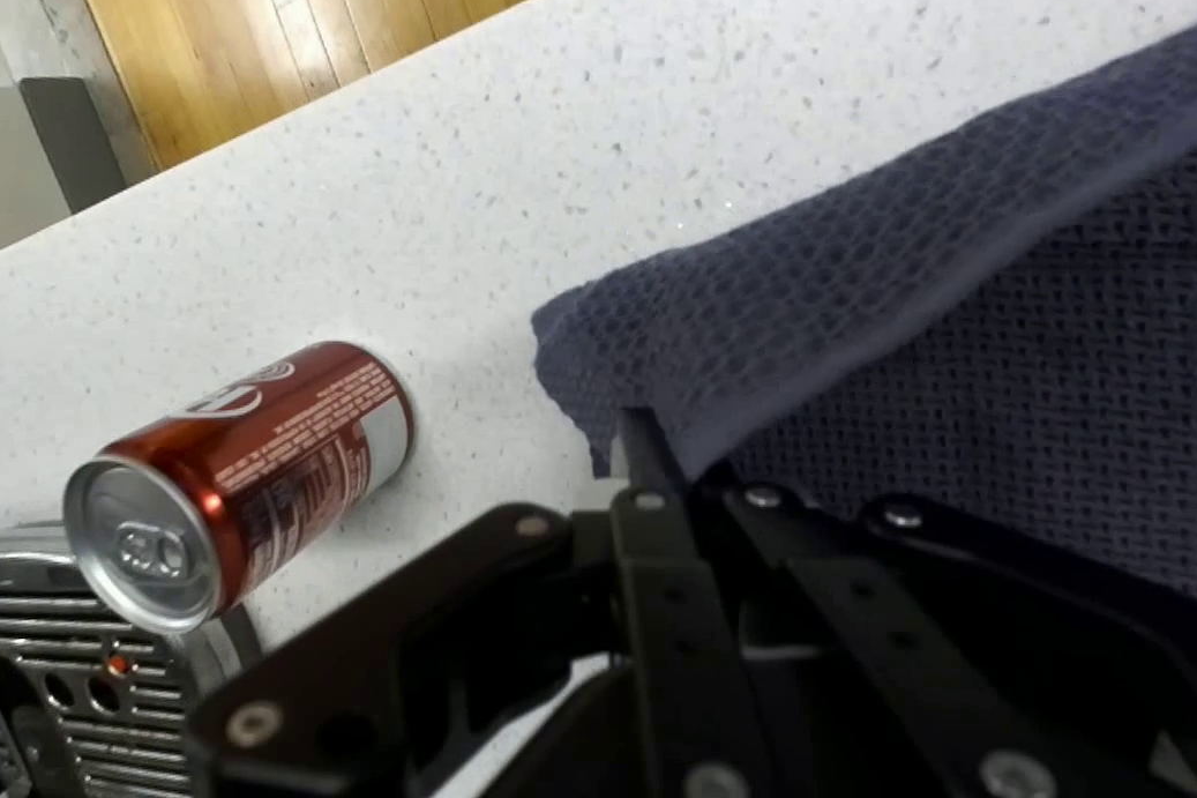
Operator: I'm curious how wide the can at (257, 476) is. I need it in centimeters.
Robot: Somewhere near 5.2 cm.
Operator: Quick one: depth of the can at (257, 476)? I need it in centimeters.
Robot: Looks like 23.2 cm.
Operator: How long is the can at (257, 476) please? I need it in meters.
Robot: About 0.112 m.
